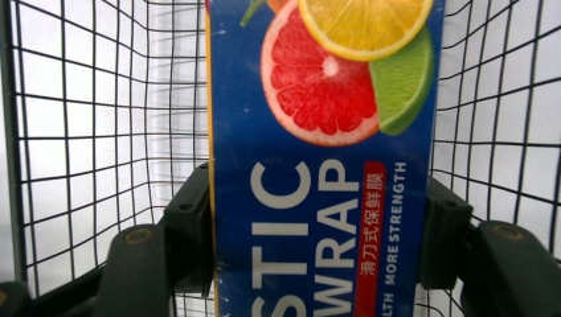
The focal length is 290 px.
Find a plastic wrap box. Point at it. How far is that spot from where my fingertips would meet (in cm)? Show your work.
Where the fingertips would meet: at (302, 175), depth ≈ 11.2 cm
Plastic wrap box: at (320, 198), depth ≈ 6.5 cm
Ahead = object depth - fingertip depth = 6.5 - 11.2 = -4.7 cm
Right of the fingertips ≈ 0.0 cm
Down from the fingertips ≈ 0.3 cm
Distance = sqrt(ahead^2 + right^2 + down^2) = sqrt((-4.7)^2 + 0.0^2 + 0.3^2) = 4.7 cm
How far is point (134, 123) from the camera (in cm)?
16.2
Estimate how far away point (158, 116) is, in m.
0.159
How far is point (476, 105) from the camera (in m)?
0.126
